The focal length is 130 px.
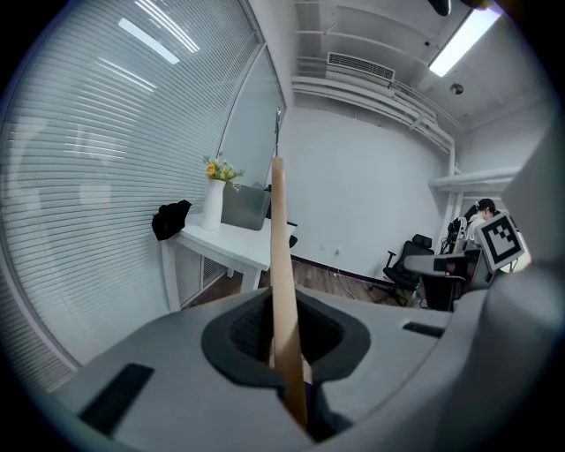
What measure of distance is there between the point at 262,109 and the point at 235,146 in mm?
589

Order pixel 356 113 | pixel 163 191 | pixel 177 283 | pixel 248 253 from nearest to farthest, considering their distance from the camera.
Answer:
pixel 248 253
pixel 163 191
pixel 177 283
pixel 356 113

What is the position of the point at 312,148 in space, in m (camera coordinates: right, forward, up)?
(0.480, 1.926, 1.200)

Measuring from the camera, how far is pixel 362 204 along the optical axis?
75.06 inches

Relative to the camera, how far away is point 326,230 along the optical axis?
2.070m

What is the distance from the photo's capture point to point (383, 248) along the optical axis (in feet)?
6.282

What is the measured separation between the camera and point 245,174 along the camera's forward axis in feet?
4.201

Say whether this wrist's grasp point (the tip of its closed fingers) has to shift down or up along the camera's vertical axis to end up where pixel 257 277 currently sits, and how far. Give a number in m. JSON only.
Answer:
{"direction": "down", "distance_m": 0.142}

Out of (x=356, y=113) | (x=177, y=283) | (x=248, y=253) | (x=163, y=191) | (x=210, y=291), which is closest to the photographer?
(x=248, y=253)

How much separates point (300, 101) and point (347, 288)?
10.297 feet

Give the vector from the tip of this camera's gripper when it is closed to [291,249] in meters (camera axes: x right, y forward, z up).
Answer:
(0.159, 2.103, -0.373)

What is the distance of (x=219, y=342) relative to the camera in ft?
0.155

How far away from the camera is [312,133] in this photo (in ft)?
6.203

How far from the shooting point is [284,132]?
6.244 feet

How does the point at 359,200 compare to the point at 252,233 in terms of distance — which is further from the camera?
the point at 359,200

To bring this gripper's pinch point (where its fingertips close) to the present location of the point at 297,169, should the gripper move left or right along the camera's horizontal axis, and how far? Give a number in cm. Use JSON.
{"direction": "right", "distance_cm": 24.6}

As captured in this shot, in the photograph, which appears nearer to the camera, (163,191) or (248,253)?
(248,253)

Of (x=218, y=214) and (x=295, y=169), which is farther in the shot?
(x=295, y=169)

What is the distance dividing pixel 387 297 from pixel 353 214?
55.83 inches

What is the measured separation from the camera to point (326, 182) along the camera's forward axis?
196.7 cm

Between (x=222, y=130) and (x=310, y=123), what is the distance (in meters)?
1.739

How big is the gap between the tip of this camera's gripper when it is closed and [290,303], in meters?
0.031

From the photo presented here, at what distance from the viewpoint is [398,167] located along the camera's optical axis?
5.577 ft

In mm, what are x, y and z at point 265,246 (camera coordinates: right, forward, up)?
(-73, 580, -100)

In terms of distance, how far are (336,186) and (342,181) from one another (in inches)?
4.77

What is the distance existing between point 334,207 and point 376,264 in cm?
125.4

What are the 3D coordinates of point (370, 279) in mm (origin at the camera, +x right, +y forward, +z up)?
(1575, 2020, -987)
